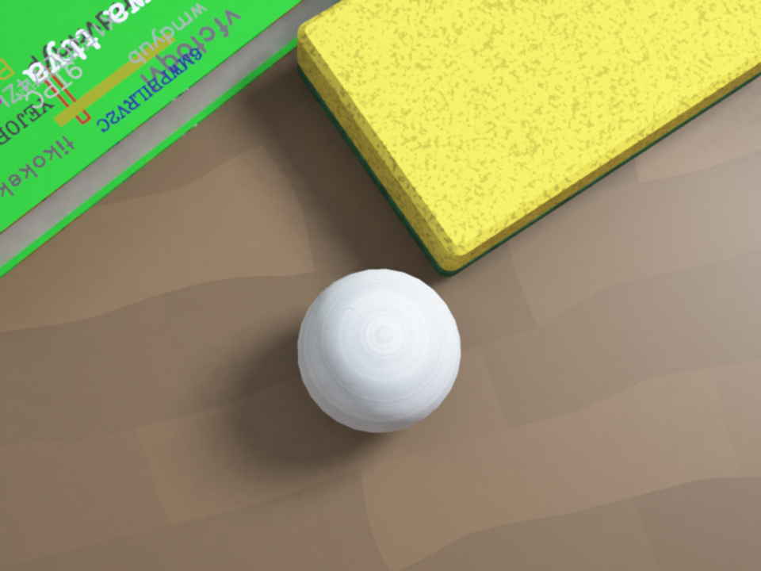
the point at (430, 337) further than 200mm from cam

yes

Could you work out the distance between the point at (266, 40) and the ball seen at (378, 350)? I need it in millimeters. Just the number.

96

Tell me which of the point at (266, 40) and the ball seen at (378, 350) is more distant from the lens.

point at (266, 40)

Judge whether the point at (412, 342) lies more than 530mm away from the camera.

no

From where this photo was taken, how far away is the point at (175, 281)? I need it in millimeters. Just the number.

312

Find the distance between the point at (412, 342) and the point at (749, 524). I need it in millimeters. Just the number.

106

